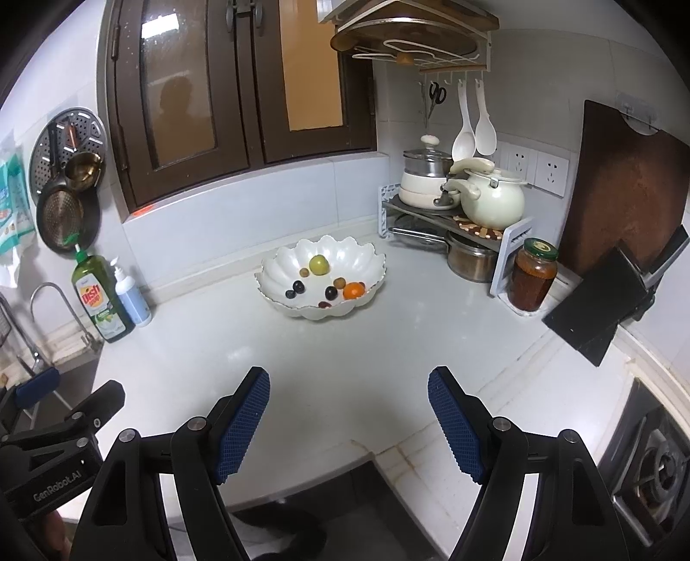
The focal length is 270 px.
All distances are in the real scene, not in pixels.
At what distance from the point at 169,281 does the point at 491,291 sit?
0.81 meters

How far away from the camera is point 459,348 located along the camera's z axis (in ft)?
1.44

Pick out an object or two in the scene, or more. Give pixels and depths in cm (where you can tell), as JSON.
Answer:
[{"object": "pot rack", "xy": [457, 216], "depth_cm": 58.9}, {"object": "orange fruit", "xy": [354, 290], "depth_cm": 52.4}, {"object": "stove", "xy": [656, 471]}, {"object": "leaning cutting board", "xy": [625, 181]}, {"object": "jar", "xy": [533, 274], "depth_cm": 43.8}, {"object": "white scalloped bowl", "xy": [280, 263], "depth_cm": 62.4}]

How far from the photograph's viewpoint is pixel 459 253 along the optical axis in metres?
0.58

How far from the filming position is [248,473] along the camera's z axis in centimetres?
28.0

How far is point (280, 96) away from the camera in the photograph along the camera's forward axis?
0.54m

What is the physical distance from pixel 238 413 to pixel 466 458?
0.08 metres

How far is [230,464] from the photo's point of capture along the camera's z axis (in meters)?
0.07

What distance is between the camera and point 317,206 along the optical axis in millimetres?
710

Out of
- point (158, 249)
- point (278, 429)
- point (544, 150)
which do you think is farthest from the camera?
point (158, 249)

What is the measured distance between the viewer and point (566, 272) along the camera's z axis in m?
0.48

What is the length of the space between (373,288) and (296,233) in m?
0.35

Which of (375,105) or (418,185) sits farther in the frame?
(375,105)

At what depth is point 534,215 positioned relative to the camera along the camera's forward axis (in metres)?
0.52

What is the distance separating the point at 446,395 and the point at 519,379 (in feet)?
1.26

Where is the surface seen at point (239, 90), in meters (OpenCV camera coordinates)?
(-0.282, -0.530, 0.487)

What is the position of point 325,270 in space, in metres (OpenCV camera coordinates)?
(-0.055, -0.061, 0.625)

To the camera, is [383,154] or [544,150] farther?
[383,154]
